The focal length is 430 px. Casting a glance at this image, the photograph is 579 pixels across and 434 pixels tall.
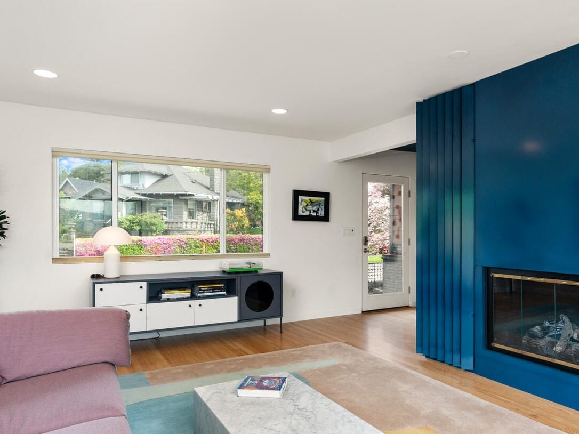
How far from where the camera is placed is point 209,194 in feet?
17.2

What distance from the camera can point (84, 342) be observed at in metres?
2.39

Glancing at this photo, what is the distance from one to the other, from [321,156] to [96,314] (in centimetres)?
395

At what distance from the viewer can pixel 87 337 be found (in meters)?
2.41

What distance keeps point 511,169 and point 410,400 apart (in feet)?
6.10

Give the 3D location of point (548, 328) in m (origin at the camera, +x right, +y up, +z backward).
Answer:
(1.85, -0.80, -2.94)

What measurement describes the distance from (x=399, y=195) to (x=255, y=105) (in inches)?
123

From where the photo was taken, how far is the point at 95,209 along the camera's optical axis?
4.64m

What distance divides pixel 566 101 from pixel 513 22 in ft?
2.37

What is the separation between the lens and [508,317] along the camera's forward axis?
3.23 metres

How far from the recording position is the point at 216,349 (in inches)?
169

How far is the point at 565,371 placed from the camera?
2.77 meters

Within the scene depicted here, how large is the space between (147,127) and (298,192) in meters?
1.94

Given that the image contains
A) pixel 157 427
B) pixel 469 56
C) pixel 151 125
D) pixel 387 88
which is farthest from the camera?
pixel 151 125

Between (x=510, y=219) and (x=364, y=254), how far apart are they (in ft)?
10.2

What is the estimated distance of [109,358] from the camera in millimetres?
2421

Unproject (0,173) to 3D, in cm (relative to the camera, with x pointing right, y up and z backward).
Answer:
(-266, 40, -416)

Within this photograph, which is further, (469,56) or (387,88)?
(387,88)

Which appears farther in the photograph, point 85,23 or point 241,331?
point 241,331

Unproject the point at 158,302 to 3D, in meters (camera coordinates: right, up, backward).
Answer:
(-1.32, -0.86, -4.39)

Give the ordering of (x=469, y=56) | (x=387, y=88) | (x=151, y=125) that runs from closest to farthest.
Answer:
(x=469, y=56) → (x=387, y=88) → (x=151, y=125)

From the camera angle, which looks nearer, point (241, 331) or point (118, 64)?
point (118, 64)

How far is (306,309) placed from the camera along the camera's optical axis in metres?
5.64
